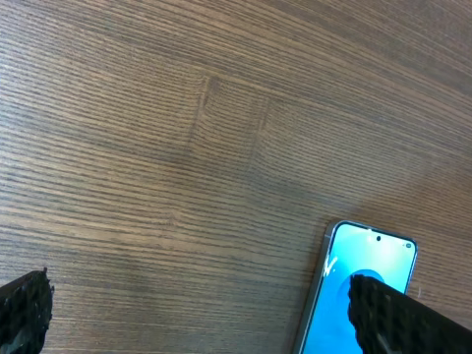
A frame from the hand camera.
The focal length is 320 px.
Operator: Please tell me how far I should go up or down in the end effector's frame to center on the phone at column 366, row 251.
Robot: It's 2.2 in down in the gripper's frame.
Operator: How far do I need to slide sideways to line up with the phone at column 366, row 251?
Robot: Around 4.0 in right.
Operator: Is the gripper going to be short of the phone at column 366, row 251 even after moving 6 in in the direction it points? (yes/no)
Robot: no
